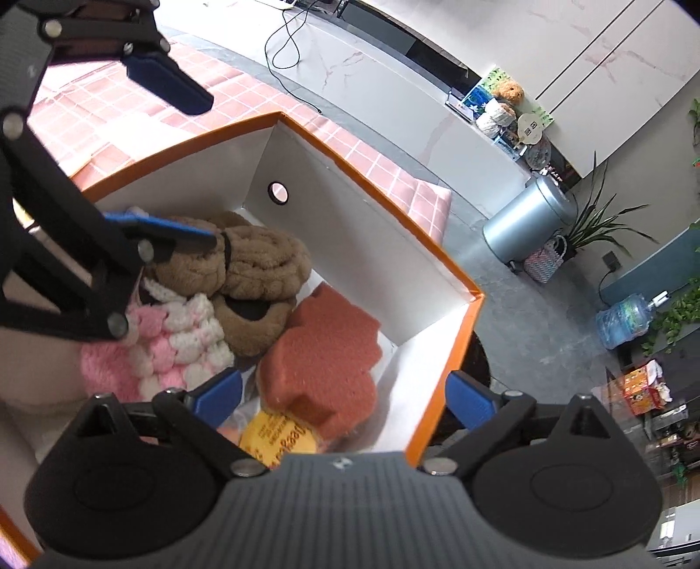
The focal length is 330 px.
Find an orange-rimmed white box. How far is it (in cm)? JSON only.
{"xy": [350, 227], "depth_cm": 25.6}
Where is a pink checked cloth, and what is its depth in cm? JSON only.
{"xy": [110, 96], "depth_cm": 29.5}
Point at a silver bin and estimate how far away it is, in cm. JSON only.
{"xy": [525, 214], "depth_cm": 118.9}
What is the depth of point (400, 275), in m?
0.256
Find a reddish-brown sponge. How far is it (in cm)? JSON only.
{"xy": [324, 350], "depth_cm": 21.2}
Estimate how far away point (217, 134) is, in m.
0.184
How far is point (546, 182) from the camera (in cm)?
111.9
